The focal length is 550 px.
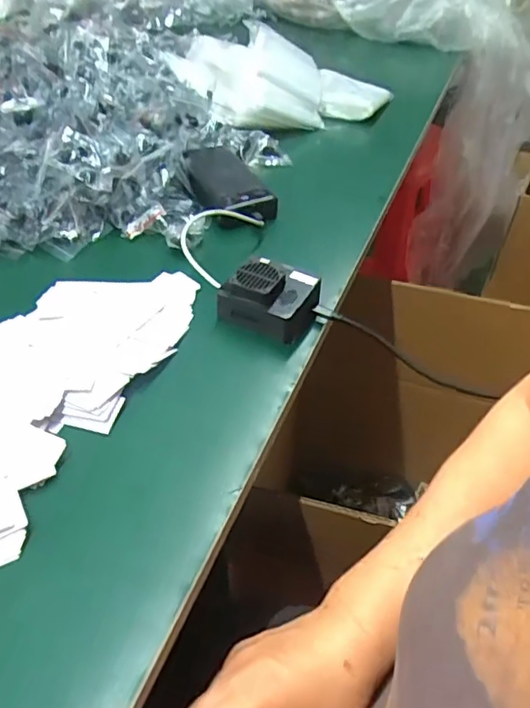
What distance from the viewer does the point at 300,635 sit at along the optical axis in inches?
13.72

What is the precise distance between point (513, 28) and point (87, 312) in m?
1.26

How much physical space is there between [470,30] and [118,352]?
1111 mm

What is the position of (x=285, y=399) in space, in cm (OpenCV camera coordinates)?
(1.7, 3.7, 44.8)

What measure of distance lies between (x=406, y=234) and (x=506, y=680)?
1512mm

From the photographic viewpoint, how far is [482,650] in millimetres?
188

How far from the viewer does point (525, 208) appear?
984 mm

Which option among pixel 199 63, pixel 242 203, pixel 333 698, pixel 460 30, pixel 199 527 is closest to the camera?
pixel 333 698

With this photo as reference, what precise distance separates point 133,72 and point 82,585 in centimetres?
66.8

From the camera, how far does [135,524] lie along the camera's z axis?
1.237 ft

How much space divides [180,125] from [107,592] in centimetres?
57.0

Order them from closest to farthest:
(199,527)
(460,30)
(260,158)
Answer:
(199,527)
(260,158)
(460,30)

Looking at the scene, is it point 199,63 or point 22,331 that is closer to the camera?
point 22,331

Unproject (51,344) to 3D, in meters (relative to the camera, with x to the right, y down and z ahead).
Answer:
(-0.182, -0.008, 0.477)

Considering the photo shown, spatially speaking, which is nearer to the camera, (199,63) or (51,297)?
(51,297)

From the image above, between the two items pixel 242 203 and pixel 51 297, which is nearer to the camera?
pixel 51 297

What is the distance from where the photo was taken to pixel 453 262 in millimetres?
1692

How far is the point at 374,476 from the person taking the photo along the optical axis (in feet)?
3.36

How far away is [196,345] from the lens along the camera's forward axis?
0.50 meters

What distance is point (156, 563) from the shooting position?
359mm

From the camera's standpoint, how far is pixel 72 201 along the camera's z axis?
616 mm

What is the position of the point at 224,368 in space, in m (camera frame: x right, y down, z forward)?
(-0.036, 0.013, 0.483)

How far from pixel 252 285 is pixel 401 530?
23.7 centimetres
